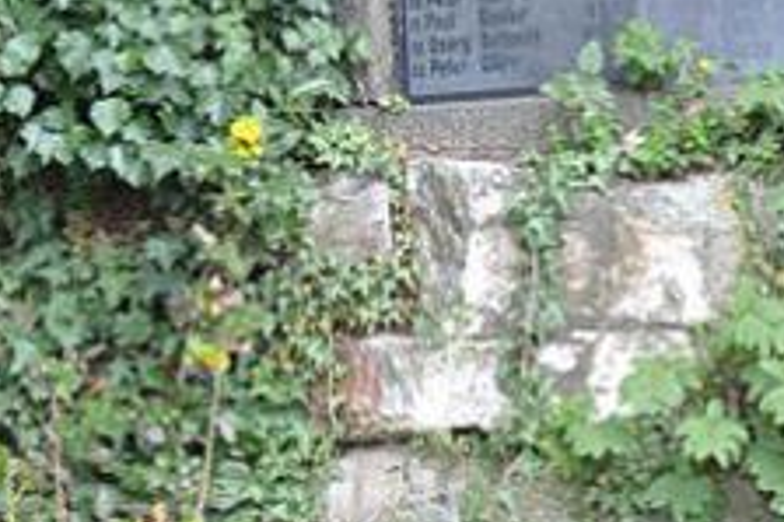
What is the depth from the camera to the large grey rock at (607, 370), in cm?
543.0
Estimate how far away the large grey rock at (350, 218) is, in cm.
559.8
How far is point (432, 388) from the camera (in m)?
5.465
